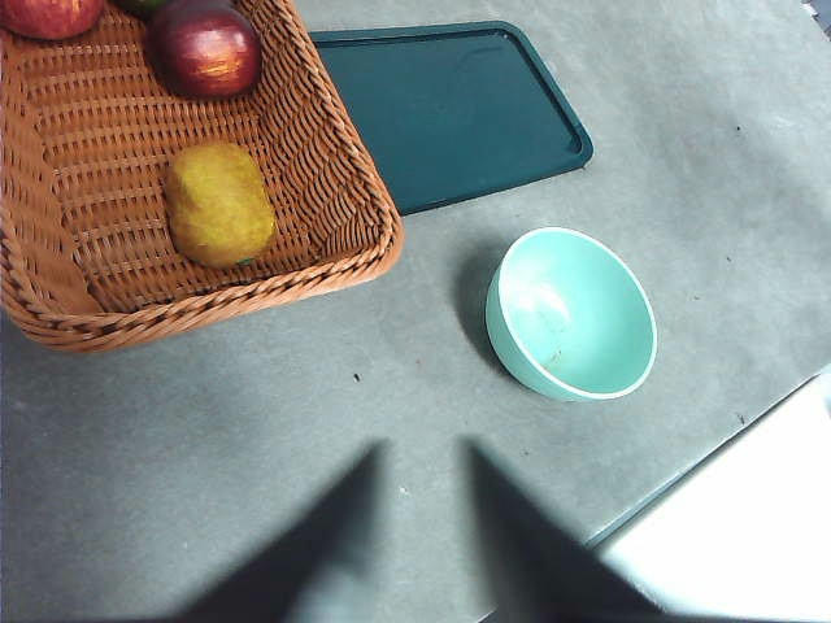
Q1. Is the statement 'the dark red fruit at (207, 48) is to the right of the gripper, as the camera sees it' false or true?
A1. false

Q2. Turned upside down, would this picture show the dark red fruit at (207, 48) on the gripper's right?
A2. yes

